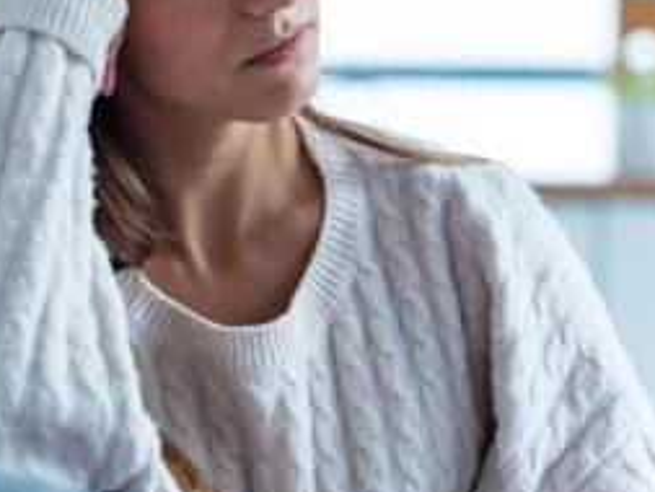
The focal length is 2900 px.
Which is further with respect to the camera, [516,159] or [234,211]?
[516,159]

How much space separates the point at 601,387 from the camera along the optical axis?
6.58 ft

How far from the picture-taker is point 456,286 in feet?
6.79

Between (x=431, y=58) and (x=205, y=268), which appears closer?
(x=205, y=268)

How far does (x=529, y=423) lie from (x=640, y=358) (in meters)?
1.95

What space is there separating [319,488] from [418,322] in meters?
0.14

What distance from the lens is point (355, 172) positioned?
2.12m

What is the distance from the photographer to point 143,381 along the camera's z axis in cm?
203

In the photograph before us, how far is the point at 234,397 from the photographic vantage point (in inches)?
79.2

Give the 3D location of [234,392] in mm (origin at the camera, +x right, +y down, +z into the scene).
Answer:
(-65, 101, 2010)

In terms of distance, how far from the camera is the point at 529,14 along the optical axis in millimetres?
4300

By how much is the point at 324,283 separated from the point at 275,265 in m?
0.05

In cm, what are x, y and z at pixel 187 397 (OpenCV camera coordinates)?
(-10, 11, 203)

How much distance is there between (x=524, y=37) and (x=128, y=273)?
233cm

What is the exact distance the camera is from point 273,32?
193 cm

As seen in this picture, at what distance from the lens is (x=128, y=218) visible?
206cm

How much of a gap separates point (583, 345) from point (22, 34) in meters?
0.46

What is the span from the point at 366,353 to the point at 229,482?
0.13 meters

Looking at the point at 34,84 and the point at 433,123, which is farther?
the point at 433,123

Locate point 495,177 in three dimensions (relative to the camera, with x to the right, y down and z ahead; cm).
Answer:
(12, -5, 212)

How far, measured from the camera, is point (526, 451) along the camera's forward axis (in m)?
1.96
